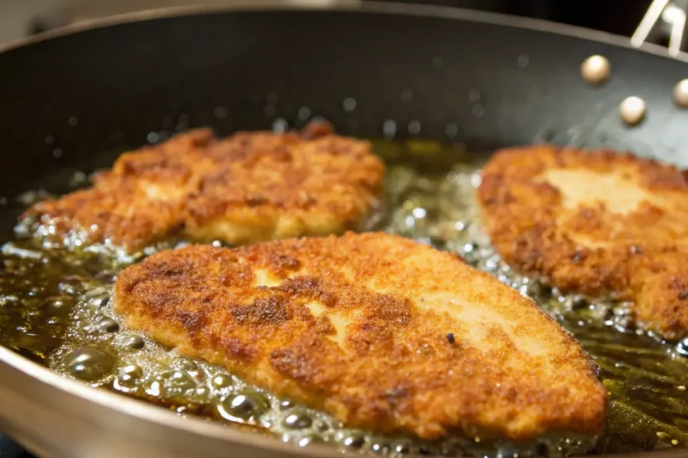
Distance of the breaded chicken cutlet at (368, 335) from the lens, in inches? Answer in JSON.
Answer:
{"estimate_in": 13.6}
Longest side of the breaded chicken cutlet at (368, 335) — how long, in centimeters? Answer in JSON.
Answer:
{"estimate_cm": 15.4}
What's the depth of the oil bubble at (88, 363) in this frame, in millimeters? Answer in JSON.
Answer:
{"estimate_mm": 346}
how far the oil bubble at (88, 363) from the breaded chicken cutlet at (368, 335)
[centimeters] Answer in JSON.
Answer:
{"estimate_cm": 8.6}
